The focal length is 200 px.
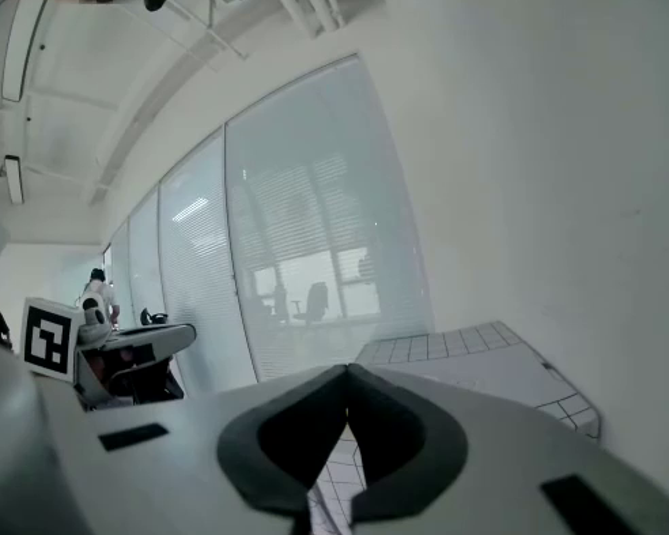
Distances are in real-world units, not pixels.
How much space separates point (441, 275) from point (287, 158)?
0.986 metres

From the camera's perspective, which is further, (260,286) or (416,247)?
(260,286)

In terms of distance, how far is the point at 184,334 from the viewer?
20.0cm

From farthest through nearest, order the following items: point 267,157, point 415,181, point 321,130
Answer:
1. point 267,157
2. point 321,130
3. point 415,181

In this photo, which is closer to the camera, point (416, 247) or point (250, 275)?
point (416, 247)

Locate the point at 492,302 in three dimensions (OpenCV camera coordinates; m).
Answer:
(0.646, 0.148, 0.697)

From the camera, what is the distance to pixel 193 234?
1365 mm

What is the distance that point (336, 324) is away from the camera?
3.208 feet

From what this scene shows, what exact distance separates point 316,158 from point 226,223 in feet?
2.297

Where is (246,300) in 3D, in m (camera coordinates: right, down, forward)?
(-0.527, 0.195, 1.179)

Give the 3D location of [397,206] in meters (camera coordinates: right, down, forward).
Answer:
(0.276, -0.270, 0.852)

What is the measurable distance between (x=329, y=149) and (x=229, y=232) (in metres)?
0.786

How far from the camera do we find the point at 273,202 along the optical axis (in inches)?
42.66

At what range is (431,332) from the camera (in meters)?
0.798

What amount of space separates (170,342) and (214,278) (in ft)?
4.157

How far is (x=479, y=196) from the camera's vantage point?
2.299 feet

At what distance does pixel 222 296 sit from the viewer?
1.255 metres

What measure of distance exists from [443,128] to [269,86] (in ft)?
3.848

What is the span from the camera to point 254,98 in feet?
3.741

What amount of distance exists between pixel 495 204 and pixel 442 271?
1.180 ft

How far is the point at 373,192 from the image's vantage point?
88.8cm

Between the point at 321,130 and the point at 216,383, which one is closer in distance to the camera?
the point at 321,130

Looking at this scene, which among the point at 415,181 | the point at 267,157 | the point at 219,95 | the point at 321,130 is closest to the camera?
the point at 415,181
